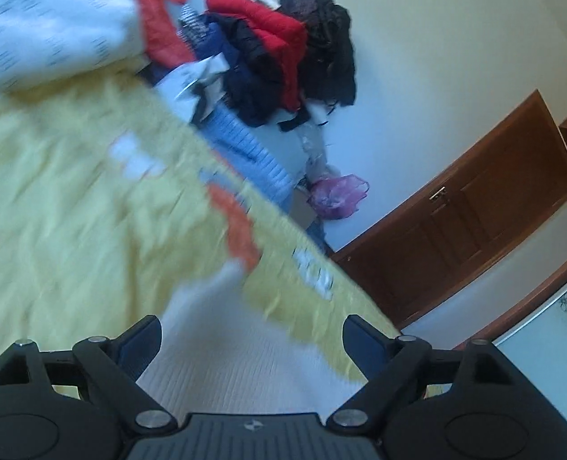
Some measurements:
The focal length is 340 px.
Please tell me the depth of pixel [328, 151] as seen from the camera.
~218.2 cm
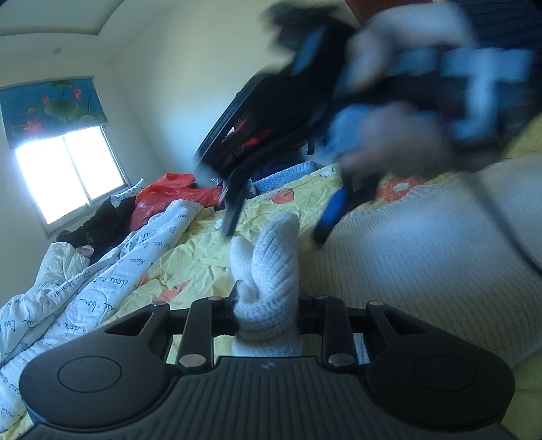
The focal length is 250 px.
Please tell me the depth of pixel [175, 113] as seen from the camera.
~266.1 cm
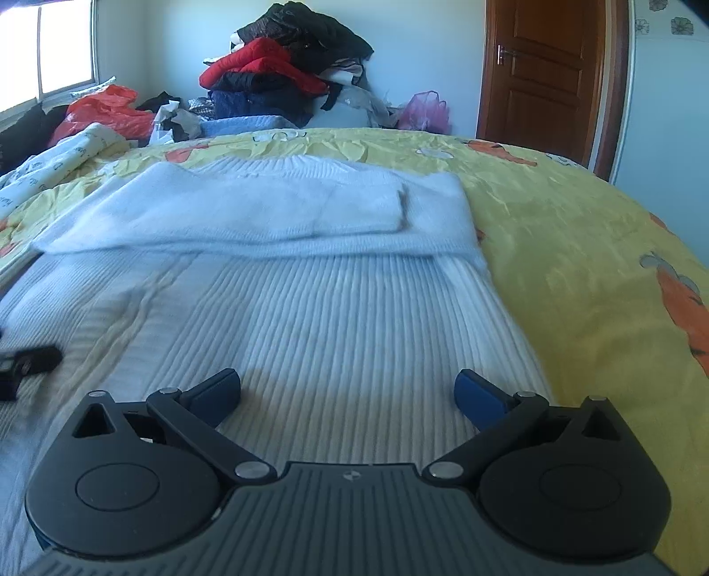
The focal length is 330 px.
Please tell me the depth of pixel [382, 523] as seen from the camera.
~4.4 cm
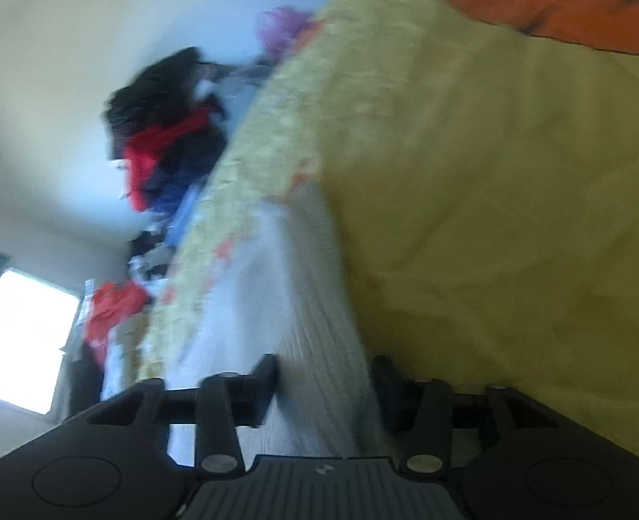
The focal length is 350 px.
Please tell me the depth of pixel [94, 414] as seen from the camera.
~6.5 cm
